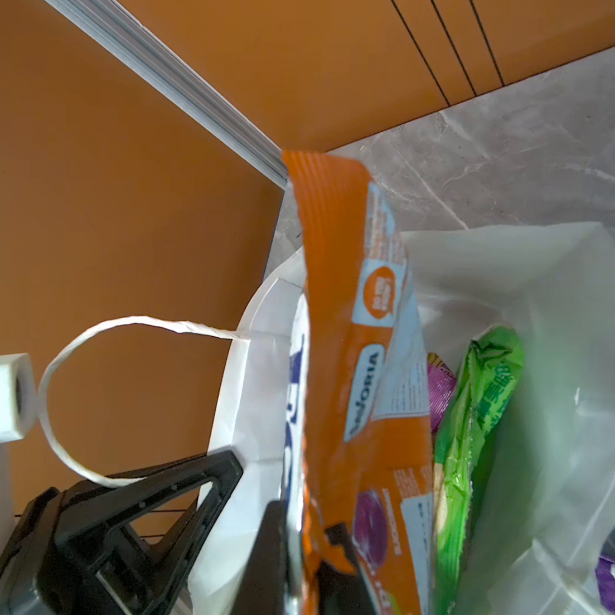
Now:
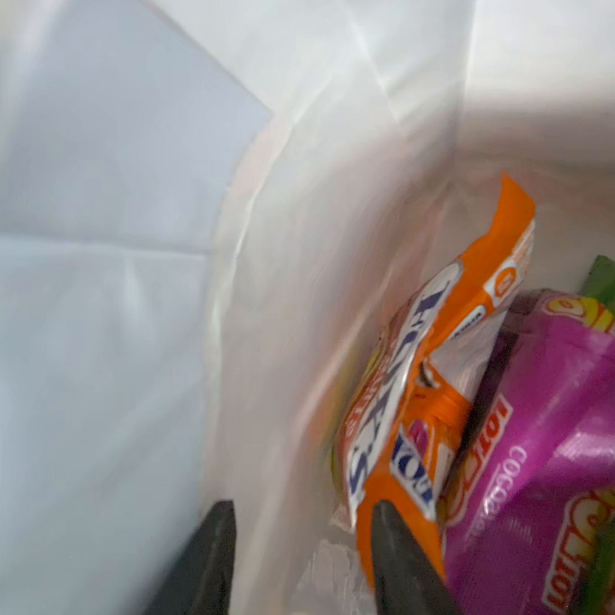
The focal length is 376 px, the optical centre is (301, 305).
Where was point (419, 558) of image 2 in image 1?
on the gripper
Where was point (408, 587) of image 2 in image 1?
on the gripper
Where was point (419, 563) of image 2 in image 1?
on the gripper
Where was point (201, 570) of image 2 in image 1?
on the gripper
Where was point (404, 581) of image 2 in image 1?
on the gripper
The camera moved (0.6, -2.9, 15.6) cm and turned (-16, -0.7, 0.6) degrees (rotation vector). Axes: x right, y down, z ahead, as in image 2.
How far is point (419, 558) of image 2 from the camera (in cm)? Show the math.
In image 1: it moves with the camera, so can't triangulate
Depth: about 7.2 cm
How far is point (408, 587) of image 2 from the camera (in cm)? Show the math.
In image 1: it moves with the camera, so can't triangulate
Depth: about 6.7 cm
